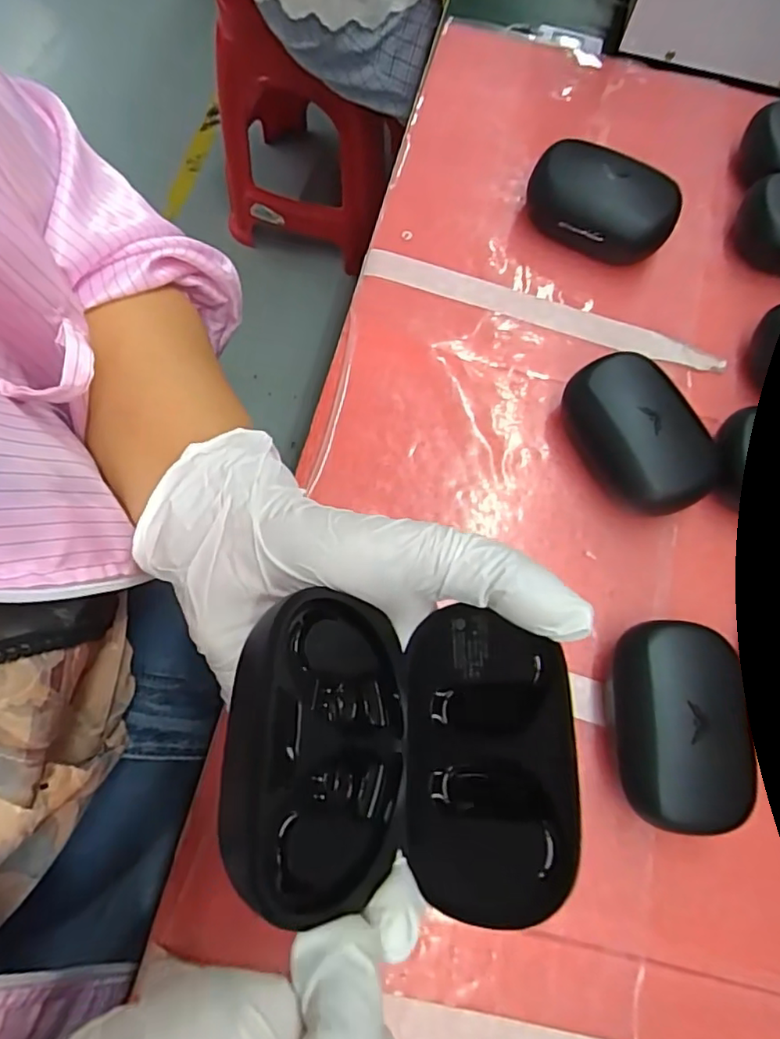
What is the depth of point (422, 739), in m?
0.14
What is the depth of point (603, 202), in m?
0.33
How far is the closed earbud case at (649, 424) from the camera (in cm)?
30.1
